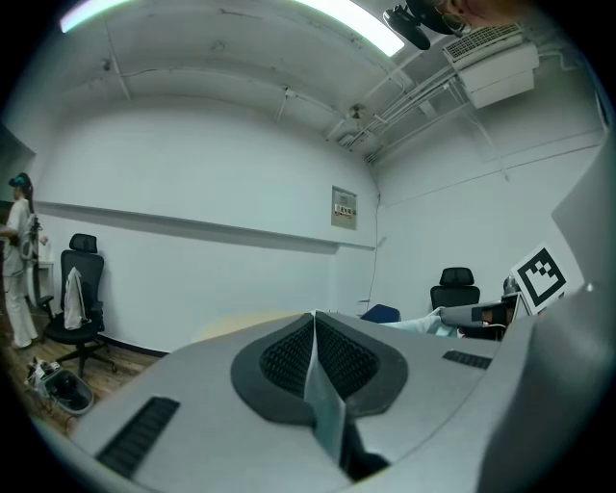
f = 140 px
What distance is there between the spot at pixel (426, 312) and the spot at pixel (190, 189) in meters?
2.77 metres
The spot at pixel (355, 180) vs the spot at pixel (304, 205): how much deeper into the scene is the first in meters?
0.40 metres
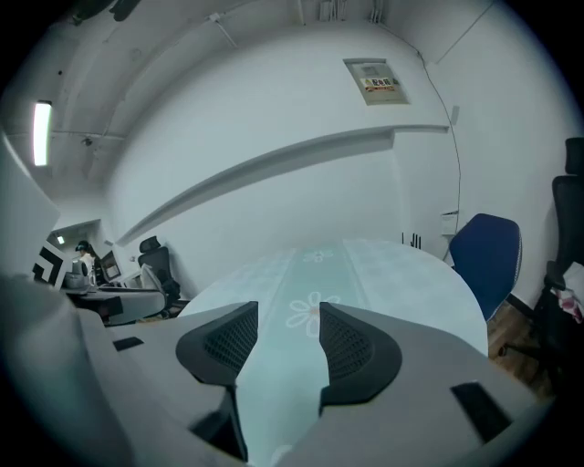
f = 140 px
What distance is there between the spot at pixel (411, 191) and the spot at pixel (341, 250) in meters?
0.86 metres
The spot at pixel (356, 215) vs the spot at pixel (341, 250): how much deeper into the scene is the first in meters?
0.41 metres
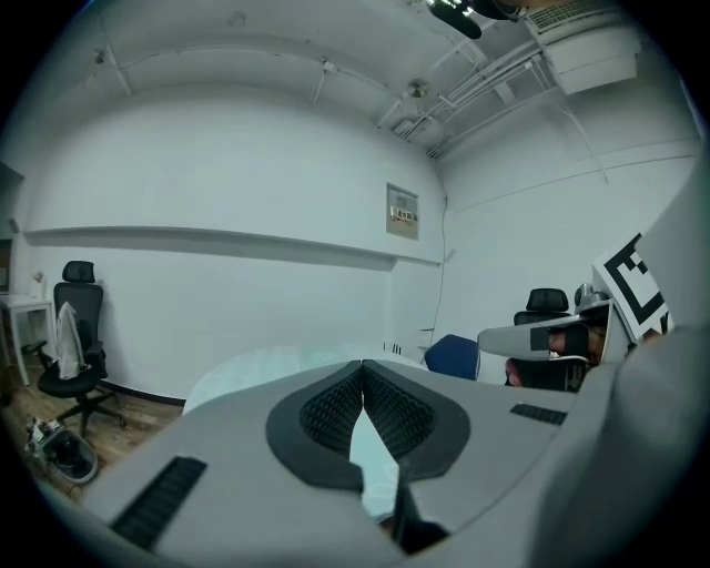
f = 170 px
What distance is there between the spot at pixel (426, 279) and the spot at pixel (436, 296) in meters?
0.27 metres
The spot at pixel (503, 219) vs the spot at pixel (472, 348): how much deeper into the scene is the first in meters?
0.36 metres
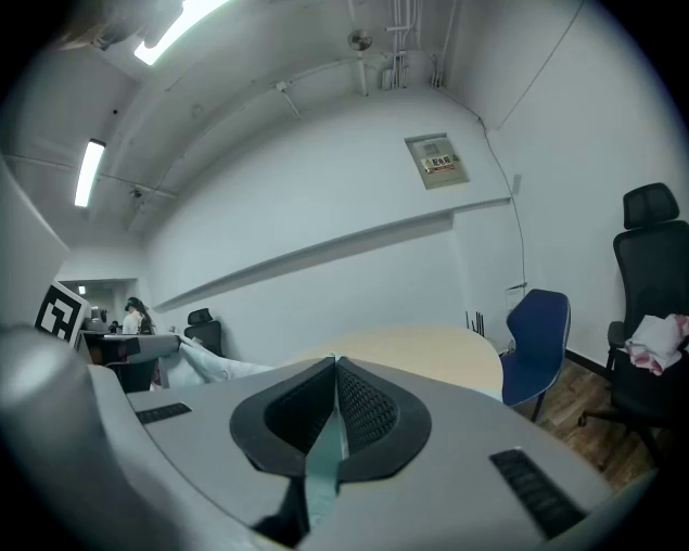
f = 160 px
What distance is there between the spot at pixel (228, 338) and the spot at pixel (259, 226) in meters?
1.44 metres
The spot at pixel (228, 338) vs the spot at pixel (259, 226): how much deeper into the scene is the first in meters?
0.31 metres
